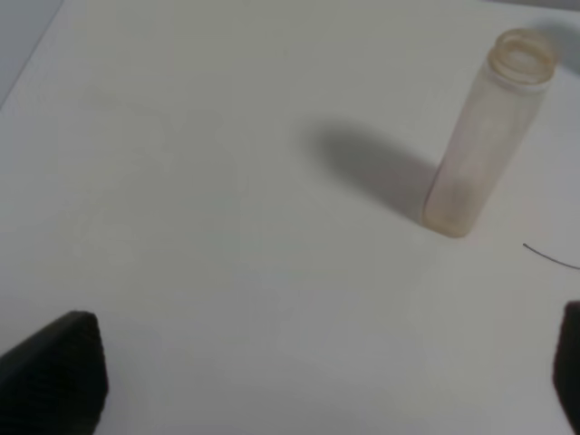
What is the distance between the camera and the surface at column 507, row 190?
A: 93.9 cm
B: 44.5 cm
B
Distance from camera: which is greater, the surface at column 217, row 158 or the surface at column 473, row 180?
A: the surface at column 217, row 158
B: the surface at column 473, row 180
A
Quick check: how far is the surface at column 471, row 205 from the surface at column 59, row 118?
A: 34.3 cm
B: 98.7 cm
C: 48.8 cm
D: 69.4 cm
A
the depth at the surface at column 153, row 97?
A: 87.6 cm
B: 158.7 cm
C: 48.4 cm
C
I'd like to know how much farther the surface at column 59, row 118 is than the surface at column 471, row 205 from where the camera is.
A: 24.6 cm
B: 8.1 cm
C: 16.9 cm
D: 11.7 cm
B
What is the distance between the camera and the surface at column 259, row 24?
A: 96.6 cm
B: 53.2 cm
B
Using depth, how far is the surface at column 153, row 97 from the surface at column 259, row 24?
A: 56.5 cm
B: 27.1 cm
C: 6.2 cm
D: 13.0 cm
D
